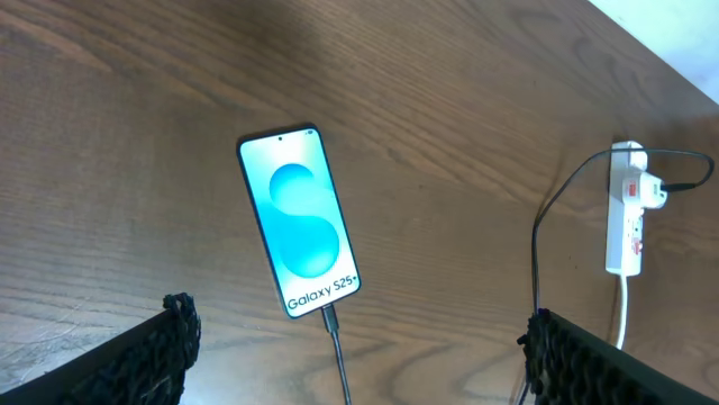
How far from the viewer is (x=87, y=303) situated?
25.0 cm

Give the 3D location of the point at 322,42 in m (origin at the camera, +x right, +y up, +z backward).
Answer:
(-0.037, 0.153, -0.345)

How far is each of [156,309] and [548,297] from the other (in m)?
0.456

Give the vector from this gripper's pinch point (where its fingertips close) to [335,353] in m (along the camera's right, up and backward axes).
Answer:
(-0.024, -0.105, -0.240)

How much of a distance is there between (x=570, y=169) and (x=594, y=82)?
0.159 m

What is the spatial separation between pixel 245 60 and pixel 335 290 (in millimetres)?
215

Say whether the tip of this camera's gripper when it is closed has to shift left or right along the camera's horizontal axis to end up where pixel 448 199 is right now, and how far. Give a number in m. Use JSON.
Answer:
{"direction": "right", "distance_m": 0.098}

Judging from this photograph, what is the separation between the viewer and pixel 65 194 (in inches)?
9.75

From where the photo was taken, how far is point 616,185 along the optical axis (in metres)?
0.553

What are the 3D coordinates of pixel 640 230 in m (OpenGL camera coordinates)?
(0.429, -0.041, -0.556)

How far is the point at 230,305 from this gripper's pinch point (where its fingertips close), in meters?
0.230

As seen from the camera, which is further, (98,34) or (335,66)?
(335,66)

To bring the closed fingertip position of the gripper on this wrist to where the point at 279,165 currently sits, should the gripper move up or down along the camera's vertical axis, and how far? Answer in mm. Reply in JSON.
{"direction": "up", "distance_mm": 65}

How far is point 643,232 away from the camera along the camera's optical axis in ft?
1.994

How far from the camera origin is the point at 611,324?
548mm

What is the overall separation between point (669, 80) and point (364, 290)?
73.6cm

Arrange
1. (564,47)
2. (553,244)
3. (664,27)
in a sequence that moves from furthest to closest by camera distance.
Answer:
(664,27) → (564,47) → (553,244)

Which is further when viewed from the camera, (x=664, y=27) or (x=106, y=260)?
(x=664, y=27)

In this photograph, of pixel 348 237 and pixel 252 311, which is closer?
pixel 252 311

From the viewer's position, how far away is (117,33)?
0.875 ft

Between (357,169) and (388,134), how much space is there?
0.171ft

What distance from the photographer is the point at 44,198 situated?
0.795 feet

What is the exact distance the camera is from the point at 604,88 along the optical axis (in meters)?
0.575

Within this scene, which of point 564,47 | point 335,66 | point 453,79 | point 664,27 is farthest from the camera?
point 664,27

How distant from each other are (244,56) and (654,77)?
0.724 meters

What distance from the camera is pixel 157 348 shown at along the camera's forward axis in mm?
84

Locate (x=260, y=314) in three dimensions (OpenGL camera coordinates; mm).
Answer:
(-86, -93, -305)
